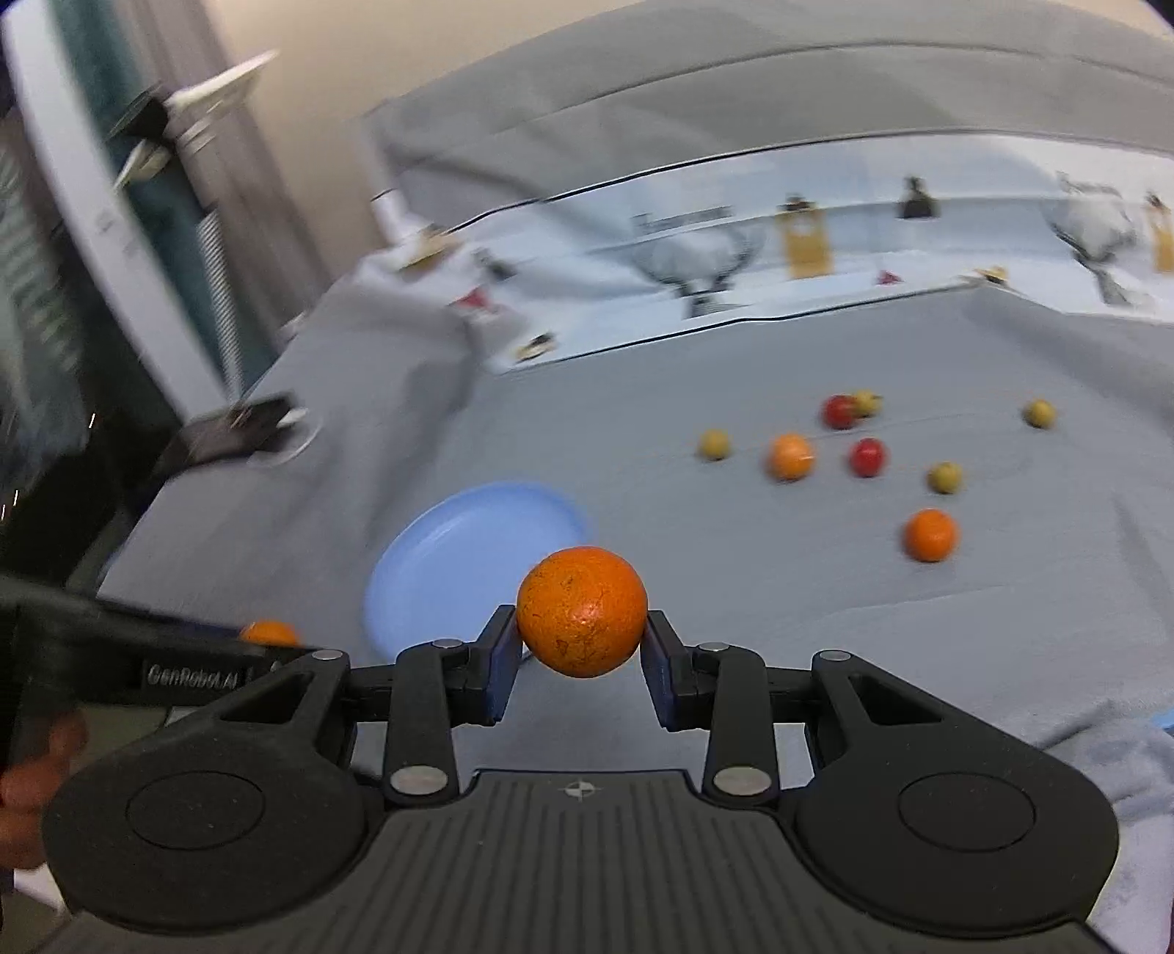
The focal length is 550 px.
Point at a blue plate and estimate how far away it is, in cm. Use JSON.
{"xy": [462, 561], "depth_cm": 46.8}
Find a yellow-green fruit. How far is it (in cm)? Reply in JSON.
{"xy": [943, 478], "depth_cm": 37.0}
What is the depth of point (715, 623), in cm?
36.9
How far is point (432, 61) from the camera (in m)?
0.722
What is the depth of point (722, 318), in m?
0.649
